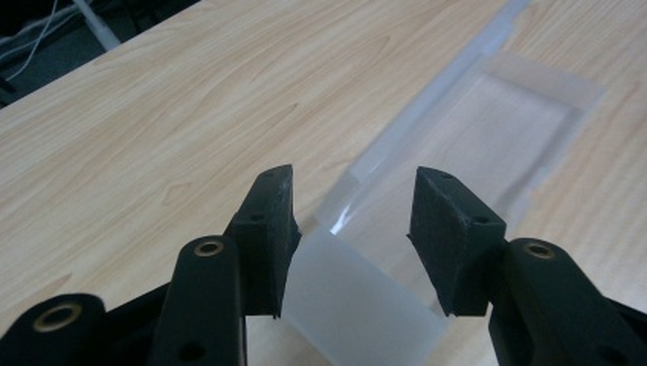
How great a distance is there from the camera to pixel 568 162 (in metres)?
0.188

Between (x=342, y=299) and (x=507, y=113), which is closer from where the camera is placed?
(x=342, y=299)

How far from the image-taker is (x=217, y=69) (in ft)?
0.889

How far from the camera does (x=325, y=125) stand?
22.5 centimetres

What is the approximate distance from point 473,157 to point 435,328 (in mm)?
102

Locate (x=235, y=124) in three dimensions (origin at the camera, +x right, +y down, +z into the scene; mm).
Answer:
(-63, -42, 236)

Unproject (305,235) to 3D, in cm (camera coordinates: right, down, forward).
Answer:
(-1.0, 2.9, 18.5)

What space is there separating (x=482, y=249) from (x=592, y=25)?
270 millimetres

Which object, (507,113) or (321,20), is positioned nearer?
(507,113)

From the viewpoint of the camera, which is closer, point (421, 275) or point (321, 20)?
point (421, 275)

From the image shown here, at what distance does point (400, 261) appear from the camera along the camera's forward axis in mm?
171

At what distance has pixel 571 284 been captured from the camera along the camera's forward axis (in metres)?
0.061

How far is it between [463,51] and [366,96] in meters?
0.084

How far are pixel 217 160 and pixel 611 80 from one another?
26.5cm

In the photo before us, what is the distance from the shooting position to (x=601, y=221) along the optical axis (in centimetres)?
16.8

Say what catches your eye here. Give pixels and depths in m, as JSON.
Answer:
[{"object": "sleeve", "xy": [458, 153], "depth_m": 0.201}]

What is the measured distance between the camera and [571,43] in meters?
0.237

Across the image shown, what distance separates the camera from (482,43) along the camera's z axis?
24.8 centimetres
